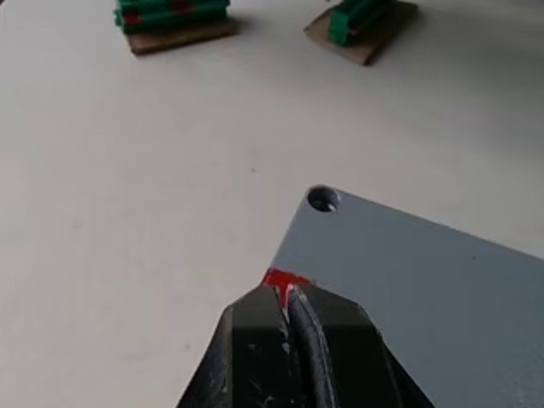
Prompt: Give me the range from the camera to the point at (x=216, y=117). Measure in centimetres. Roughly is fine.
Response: It's about 26 centimetres away.

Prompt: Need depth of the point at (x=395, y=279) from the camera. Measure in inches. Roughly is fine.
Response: 6 inches or so.

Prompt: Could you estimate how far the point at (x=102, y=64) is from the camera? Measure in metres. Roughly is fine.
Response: Close to 0.27 metres.

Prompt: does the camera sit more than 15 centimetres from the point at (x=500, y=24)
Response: yes

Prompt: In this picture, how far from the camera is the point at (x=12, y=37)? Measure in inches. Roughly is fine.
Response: Around 11 inches.

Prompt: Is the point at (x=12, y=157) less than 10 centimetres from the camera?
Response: no

